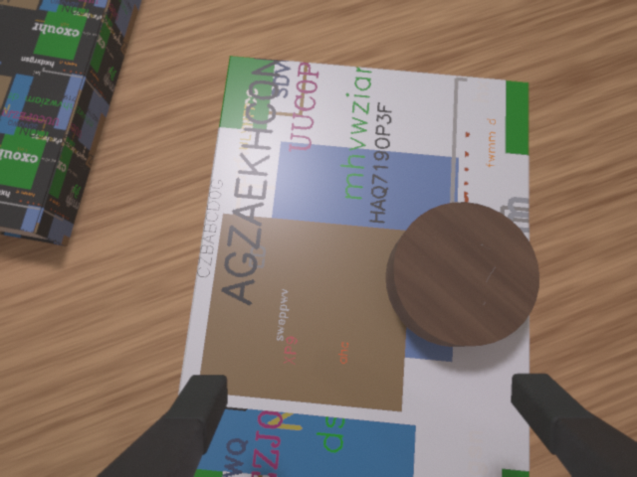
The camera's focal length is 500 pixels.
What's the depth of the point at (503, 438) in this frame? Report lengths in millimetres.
roughly 184 millimetres
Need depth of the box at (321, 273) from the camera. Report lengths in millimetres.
roughly 198 millimetres
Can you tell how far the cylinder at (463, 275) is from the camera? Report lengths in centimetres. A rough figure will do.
roughly 18 centimetres
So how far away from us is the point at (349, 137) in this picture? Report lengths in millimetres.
roughly 211 millimetres
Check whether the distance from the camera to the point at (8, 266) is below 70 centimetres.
yes
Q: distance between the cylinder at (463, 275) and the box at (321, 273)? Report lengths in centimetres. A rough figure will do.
roughly 5 centimetres
